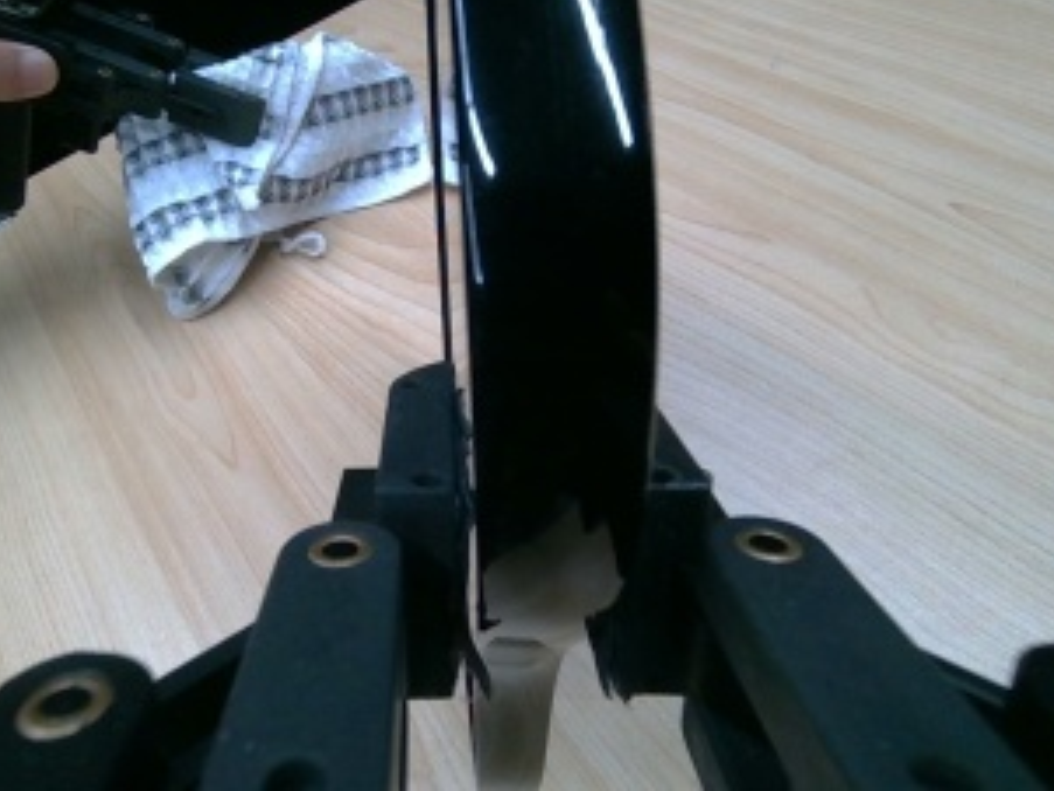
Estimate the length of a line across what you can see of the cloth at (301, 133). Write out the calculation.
Real size ≈ 15.0 cm
Edges: (134, 231), (404, 74)
Apparent size = √((404 − 134)² + (231 − 74)²) = 312 px
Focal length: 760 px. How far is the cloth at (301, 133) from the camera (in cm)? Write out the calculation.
Depth = focal length × real size / apparent size = 760 × 15.0 / 312 = 36.5 cm
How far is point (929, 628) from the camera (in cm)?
21.0
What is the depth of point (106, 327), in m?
0.377
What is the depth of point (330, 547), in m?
0.072
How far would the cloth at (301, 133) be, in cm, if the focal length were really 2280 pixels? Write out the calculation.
Depth = focal length × real size / apparent size = 2280 × 15.0 / 312 = 109.6 cm
